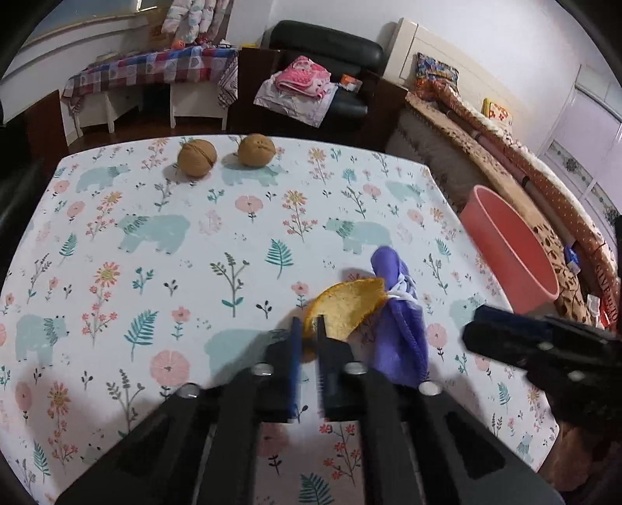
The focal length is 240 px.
I want to know how far the table at (x=194, y=272) is from the camera. Measure in cm. Tell me briefly.
It's 14.2cm away.
Estimate depth: the curved yellow peel at (x=350, y=307). Measure in cm. Tell me briefly.
About 14.1cm.
How far is the purple cloth at (x=397, y=311) away from the surface at (x=111, y=198) (cm)? Tell me briefly.
Around 24.4cm, point to point.
Given the purple cloth at (x=397, y=311) and the surface at (x=111, y=198), return the one closer to the camera. Tell me briefly.
The purple cloth at (x=397, y=311) is the nearer one.
How far does the camera sit from the surface at (x=399, y=230) (cm)? Tell me briefly.
About 22.4cm from the camera.
5.3cm: is the surface at (x=284, y=430) farther than that from the camera? Reply YES or NO.
YES
